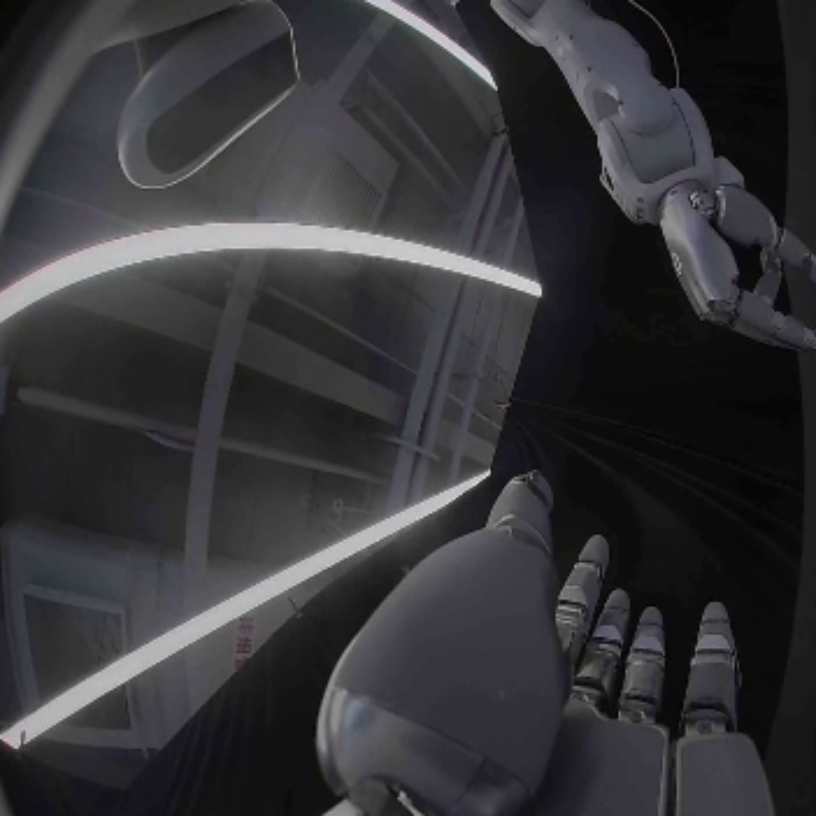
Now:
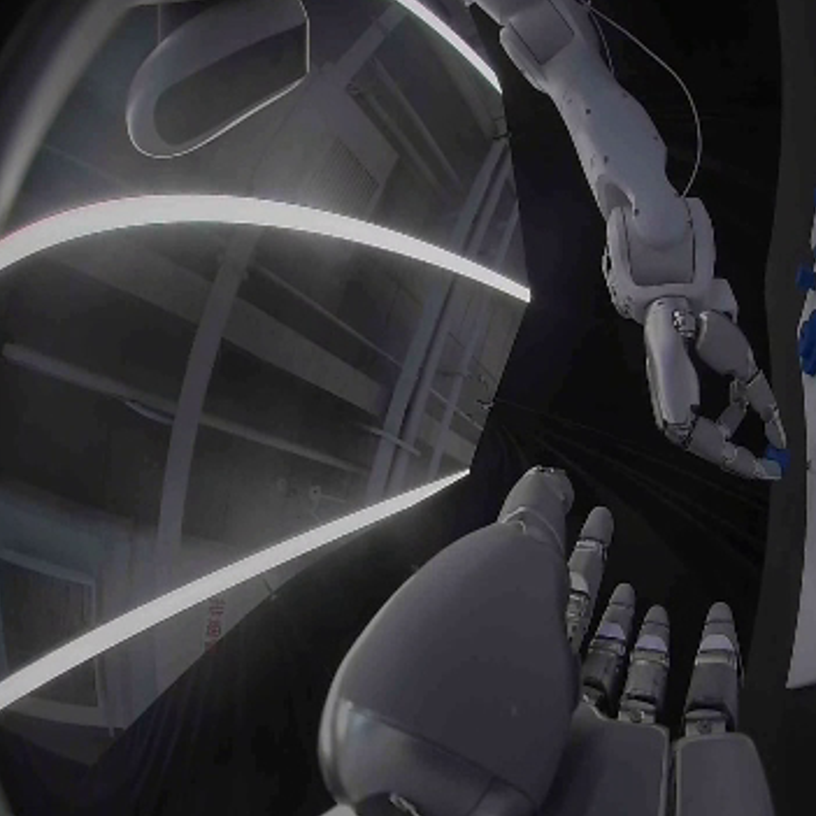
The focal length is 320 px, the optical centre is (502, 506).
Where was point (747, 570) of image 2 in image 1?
[778, 556]
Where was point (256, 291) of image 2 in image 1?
[267, 313]
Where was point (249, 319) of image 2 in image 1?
[262, 341]
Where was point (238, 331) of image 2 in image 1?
[251, 354]
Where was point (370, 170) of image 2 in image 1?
[372, 182]
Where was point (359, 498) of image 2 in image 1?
[381, 508]
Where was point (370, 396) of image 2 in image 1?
[387, 405]
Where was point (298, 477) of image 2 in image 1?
[320, 492]
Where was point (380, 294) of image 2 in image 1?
[390, 303]
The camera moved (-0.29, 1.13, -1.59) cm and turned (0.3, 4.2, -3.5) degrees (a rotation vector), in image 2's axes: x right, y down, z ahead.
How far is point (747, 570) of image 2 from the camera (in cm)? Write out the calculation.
In image 1: (778, 556)
Lens distortion: too large to triangulate
Depth by eye ≈ 72.4 cm
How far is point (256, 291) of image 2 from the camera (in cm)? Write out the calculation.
In image 1: (267, 313)
Lens distortion: too large to triangulate
Depth by eye ≈ 150.7 cm
